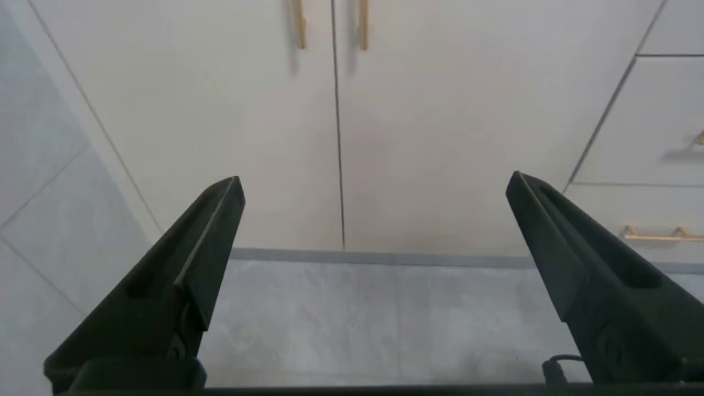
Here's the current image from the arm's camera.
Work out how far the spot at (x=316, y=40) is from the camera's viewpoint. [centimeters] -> 46.4 cm.
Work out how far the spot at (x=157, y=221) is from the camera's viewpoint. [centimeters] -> 71.0 cm.
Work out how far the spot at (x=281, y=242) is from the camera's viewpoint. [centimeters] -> 74.2 cm.
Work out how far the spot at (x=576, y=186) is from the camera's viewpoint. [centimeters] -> 62.5 cm.
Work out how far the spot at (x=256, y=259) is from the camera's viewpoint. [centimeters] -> 85.2 cm.
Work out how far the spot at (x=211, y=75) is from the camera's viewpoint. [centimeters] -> 50.0 cm.
